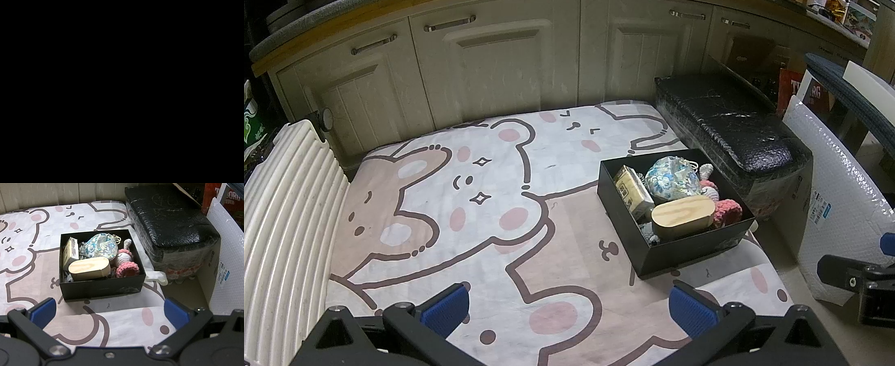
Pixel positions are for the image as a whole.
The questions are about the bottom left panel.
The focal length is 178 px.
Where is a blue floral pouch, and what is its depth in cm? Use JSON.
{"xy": [102, 245], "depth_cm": 46.3}
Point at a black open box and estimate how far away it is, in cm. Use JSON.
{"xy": [100, 288], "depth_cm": 41.0}
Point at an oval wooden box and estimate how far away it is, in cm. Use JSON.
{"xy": [89, 268], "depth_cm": 38.5}
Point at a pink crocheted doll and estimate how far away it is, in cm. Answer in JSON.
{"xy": [127, 263], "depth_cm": 42.9}
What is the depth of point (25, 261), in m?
0.51
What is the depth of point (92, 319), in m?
0.39
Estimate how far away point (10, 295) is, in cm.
41.6
